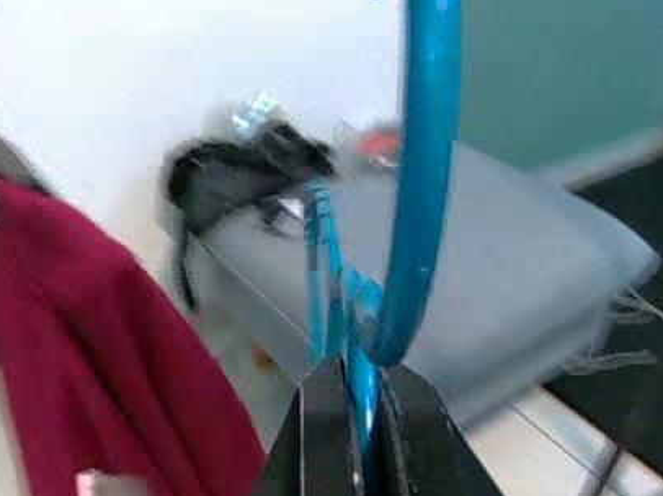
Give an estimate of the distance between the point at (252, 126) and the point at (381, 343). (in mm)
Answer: 1040 mm
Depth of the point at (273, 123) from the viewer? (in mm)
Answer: 1115 mm
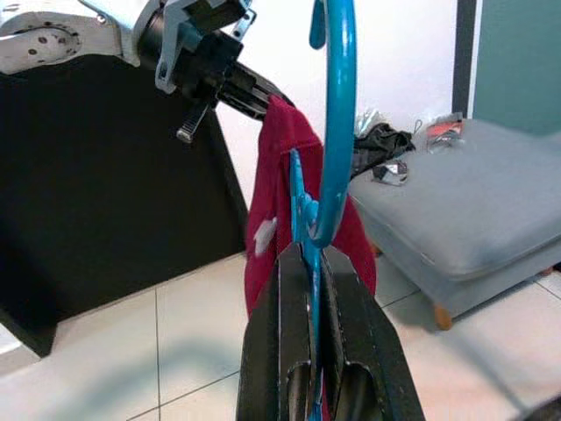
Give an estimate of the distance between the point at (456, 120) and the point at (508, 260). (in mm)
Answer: 583 mm
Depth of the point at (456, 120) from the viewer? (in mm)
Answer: 1186 mm
